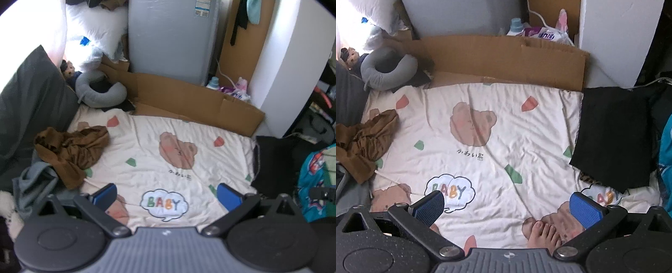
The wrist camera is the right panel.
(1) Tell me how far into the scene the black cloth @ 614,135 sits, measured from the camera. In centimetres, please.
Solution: 53.4
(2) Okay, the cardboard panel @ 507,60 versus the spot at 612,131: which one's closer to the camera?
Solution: spot at 612,131
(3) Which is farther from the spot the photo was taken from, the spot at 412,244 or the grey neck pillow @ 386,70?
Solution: grey neck pillow @ 386,70
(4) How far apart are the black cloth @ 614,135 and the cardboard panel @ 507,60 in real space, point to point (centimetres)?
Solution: 48.6
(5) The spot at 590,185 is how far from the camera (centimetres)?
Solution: 54.0
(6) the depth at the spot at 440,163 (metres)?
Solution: 0.665
